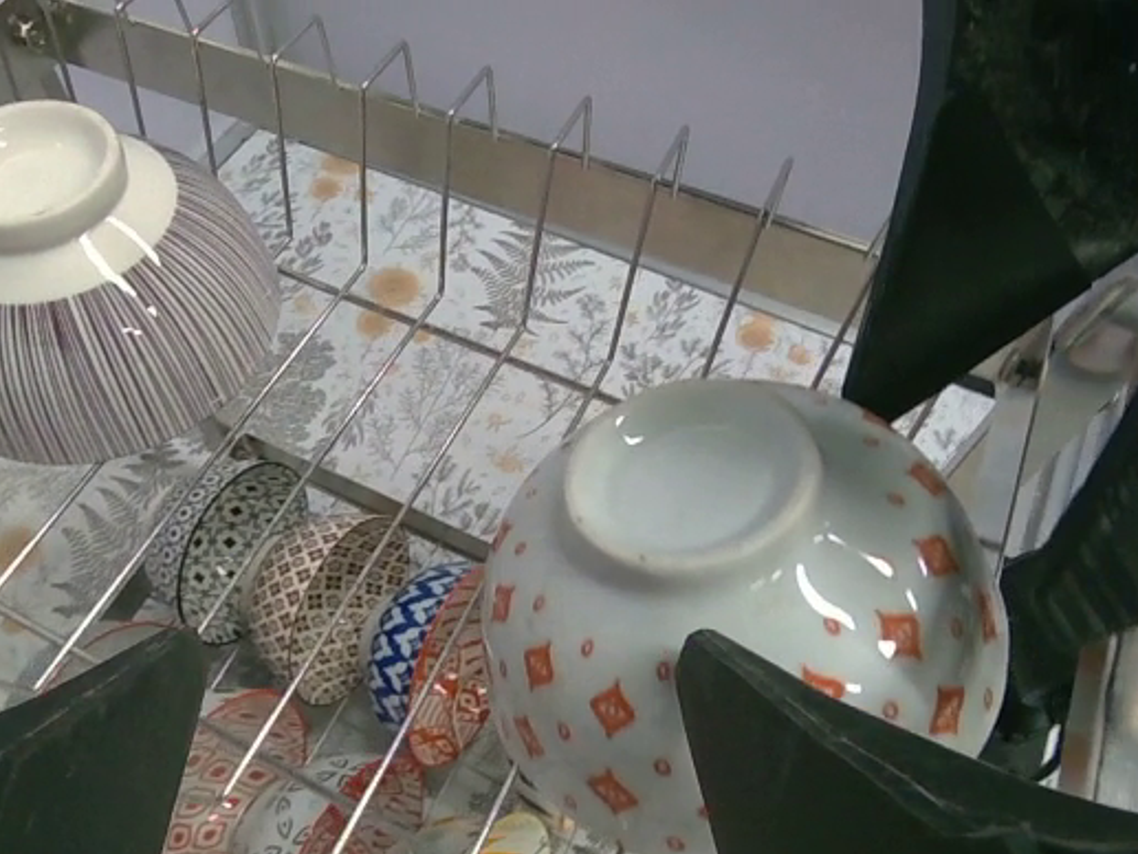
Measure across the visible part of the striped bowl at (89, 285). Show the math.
Actual size ≈ 9.4 cm
Edges: (36, 461), (131, 140)
Size in pixels = √((131 - 36)² + (461 - 140)²) = 335 px
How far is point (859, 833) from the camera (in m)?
0.09
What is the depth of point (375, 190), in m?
0.79
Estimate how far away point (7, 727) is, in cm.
9.6
